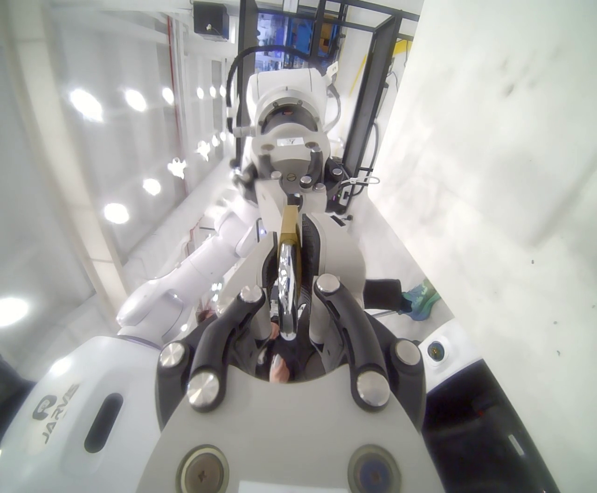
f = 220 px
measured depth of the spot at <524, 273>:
17.6 cm
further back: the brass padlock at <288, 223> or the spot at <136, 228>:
the spot at <136, 228>
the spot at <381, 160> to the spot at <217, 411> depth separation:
42.8 cm
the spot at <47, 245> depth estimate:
258.9 cm
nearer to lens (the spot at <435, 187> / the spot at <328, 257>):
the spot at <328, 257>
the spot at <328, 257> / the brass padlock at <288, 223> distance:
2.6 cm
